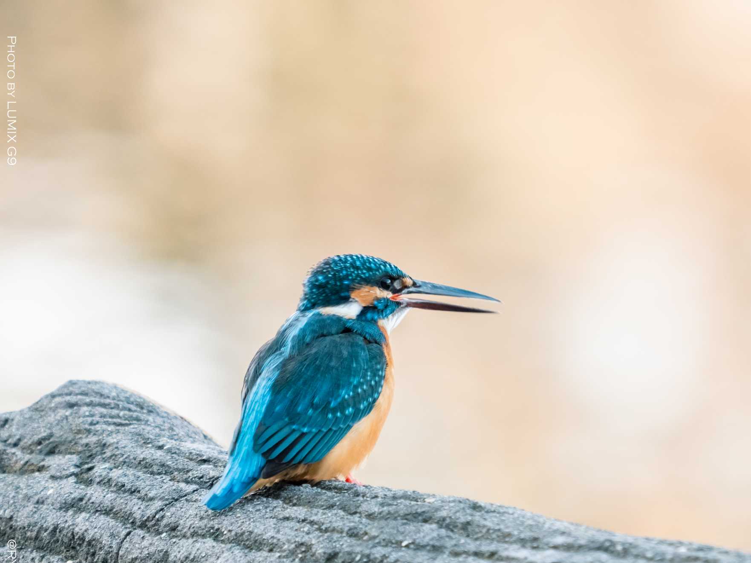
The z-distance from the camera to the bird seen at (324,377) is 327 millimeters.
